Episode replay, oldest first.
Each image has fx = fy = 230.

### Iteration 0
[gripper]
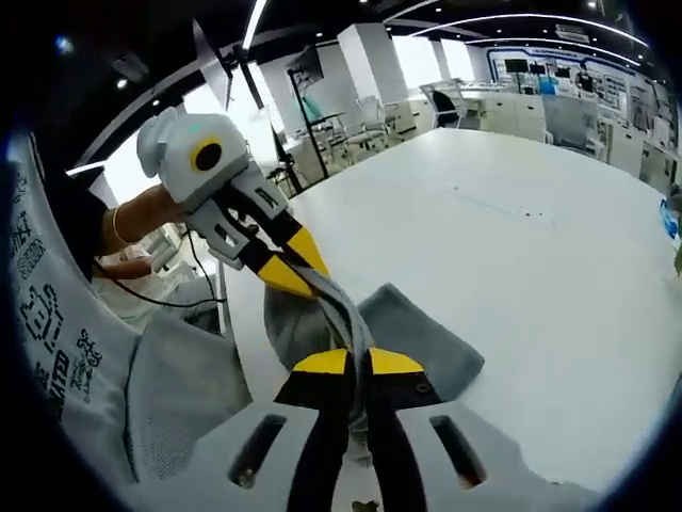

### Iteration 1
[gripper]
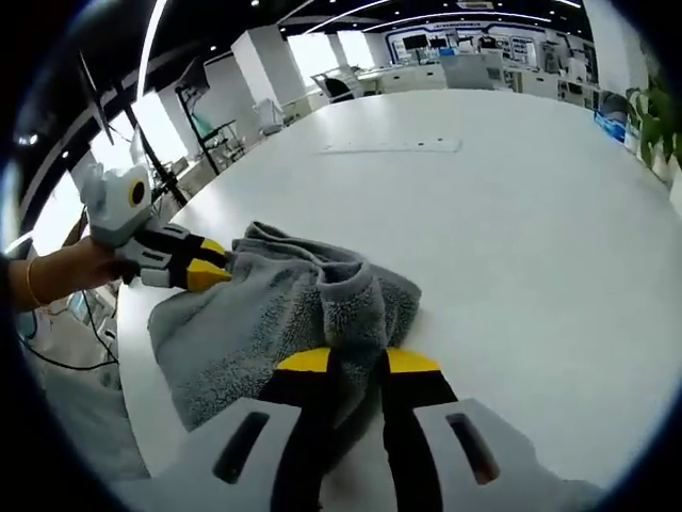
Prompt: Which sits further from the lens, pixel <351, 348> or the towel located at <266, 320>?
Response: towel located at <266, 320>

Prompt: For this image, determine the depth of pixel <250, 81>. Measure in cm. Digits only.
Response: 320.3

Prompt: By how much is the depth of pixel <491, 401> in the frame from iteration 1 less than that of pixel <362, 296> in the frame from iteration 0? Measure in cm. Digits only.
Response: 26.9

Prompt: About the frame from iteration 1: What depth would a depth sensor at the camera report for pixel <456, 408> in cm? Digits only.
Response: 5.2

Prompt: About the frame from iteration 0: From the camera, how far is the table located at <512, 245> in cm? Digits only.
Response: 32.1

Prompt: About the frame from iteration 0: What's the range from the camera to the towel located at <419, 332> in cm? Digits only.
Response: 27.0

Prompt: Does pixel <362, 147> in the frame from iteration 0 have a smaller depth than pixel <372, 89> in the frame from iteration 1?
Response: No.

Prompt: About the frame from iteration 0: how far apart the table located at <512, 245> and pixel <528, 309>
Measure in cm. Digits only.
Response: 13.2

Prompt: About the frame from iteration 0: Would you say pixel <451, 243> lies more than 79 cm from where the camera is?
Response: No.

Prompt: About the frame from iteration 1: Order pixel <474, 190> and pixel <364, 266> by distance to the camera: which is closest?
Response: pixel <364, 266>

